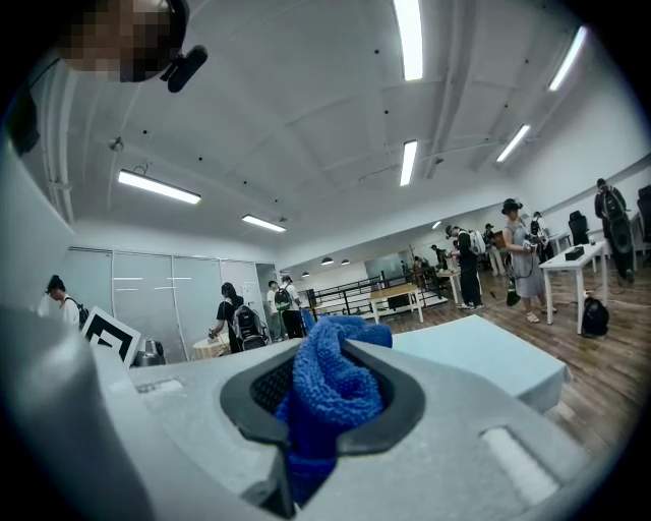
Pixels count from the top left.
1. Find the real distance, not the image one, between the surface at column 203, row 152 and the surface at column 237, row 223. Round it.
I get 85 in.
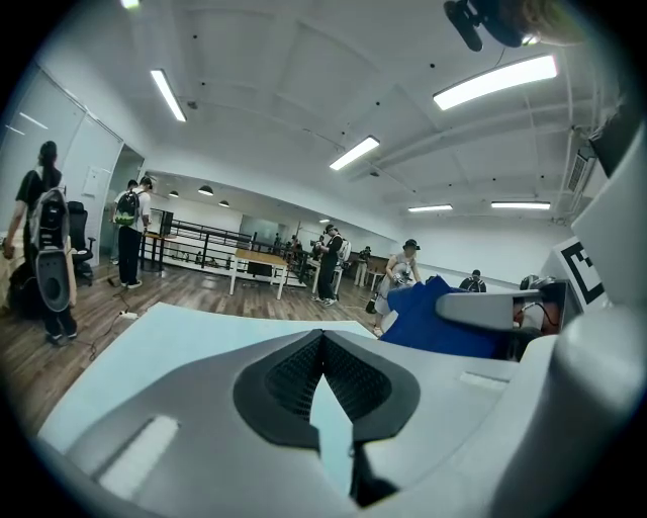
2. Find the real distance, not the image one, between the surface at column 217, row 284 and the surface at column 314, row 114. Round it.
I get 150 in.
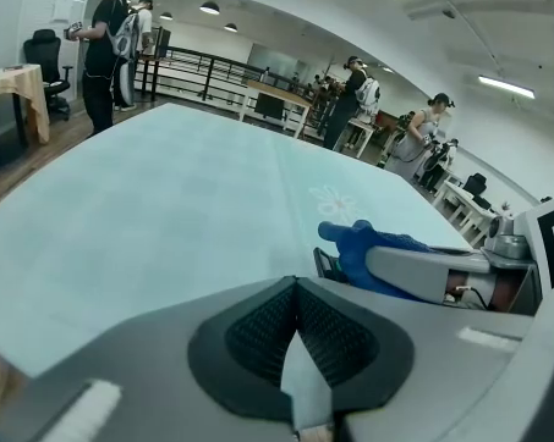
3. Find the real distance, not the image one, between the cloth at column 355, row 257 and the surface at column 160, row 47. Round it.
I get 134 in.
